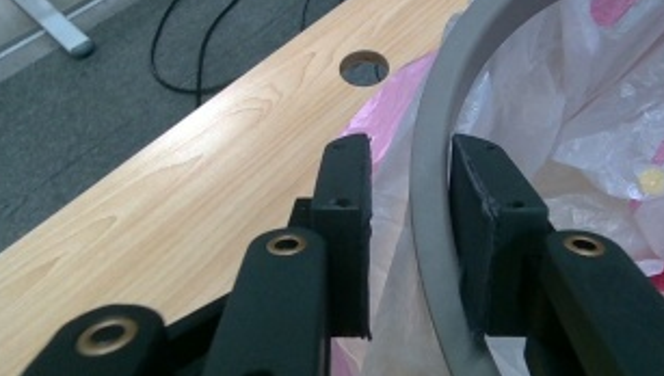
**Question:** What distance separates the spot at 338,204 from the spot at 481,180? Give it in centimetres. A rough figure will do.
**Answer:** 3

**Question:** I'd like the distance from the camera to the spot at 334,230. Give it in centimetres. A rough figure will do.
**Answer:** 8

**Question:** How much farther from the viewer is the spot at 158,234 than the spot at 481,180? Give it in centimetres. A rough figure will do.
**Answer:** 31

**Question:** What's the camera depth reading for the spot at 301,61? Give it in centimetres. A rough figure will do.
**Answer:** 48

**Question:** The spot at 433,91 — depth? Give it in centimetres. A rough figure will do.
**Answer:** 10

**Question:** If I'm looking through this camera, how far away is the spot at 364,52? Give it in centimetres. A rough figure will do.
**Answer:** 48

